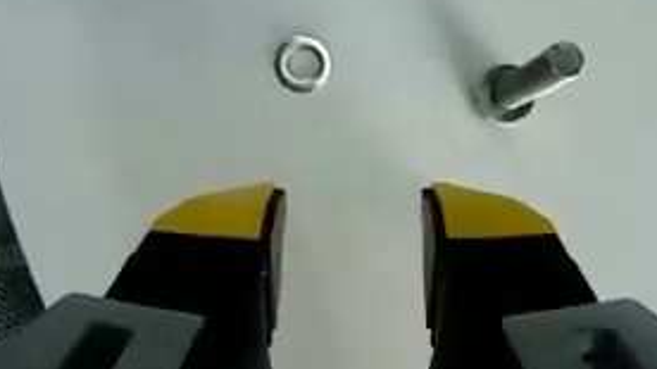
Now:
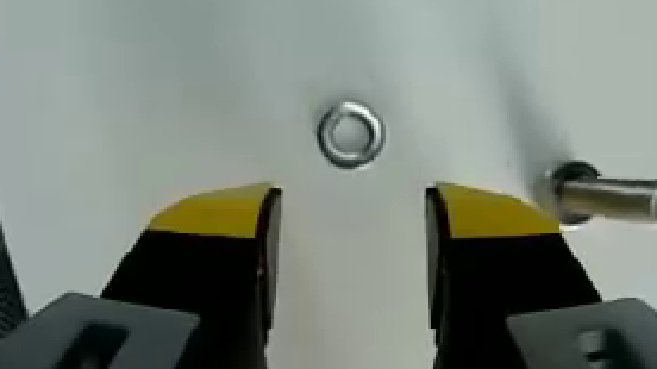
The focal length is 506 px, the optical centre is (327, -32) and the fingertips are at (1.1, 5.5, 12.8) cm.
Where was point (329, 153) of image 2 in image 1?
[286, 81]
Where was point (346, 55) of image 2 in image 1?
[293, 1]
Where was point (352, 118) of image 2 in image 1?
[303, 49]
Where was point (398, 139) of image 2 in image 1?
[345, 66]
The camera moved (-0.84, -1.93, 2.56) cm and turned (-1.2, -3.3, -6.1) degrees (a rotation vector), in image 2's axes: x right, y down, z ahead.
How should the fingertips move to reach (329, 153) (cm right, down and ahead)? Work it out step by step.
Same point in image 1: (286, 81)
Lens distortion: too large to triangulate
Depth ≈ 14.1 cm
Right of the camera ≈ 0.1 cm
Down from the camera ≈ 5.4 cm
From the fingertips = (right, down, depth) - fingertips = (0.1, 5.4, 14.1) - (1.1, 5.5, 12.8) = (-1.0, -0.1, 1.3) cm
Between the fingers? maybe
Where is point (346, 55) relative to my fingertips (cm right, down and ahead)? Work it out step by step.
Same point in image 1: (293, 1)
Lens distortion: small
Corrected for the turn = (293, 1) rotated by (1.2, 3.3, 6.1) degrees = (319, -12)
Shift in y = -12 - 55 = -67 px
Pixels from centre = -12 - (-32) = 20 px
Depth = (focal length * move down - pixels from centre * move ahead) / shift = (506 * (-1.93) - 20 * 2.56) / (-67) = (-976.58 - 51.2) / (-67) = -1027.78 / (-67) = 15.3 cm
Right of the camera = (x - centre x) * depth / focal length = (346 - 327) * 15.3 / 506 = 0.6 cm
Down from the camera = (y - centre y) * depth / focal length = (55 - (-32)) * 15.3 / 506 = 2.6 cm
From the fingertips = (right, down, depth) - fingertips = (0.6, 2.6, 15.3) - (1.1, 5.5, 12.8) = (-0.5, -2.9, 2.5) cm
Between the fingers? no
